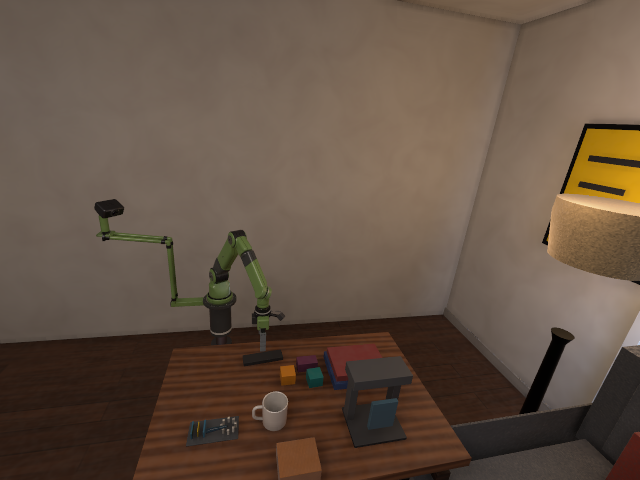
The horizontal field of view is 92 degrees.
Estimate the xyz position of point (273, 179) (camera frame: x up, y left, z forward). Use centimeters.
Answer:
(48.1, 37.0, 246.6)

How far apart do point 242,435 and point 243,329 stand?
184.5 centimetres

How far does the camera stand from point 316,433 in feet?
3.679

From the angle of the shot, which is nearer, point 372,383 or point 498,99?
point 372,383

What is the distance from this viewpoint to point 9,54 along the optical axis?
6.093 ft

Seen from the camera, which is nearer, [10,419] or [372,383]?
[372,383]

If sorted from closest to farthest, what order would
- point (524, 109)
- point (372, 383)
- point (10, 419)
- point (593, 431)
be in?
point (372, 383) < point (593, 431) < point (10, 419) < point (524, 109)

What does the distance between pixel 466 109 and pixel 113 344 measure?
352.7 centimetres

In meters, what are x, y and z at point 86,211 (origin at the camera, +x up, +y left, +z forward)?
(0.207, 1.698, 2.257)

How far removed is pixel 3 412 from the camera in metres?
1.935

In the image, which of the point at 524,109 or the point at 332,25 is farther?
the point at 524,109

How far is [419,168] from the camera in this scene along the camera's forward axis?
2.707 m

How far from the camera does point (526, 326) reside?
2408mm

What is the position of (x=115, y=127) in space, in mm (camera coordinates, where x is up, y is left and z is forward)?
(764, 1389, 2108)

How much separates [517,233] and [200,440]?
2.556m

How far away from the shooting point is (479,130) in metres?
2.700

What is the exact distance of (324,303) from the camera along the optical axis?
3.004 metres

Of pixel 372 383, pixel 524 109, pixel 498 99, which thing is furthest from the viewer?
pixel 498 99

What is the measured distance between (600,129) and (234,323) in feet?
9.936

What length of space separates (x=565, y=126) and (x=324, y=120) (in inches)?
65.55

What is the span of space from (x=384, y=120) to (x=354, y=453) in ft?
7.368

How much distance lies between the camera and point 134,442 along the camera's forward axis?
1.829m

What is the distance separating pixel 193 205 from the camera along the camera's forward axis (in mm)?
2405
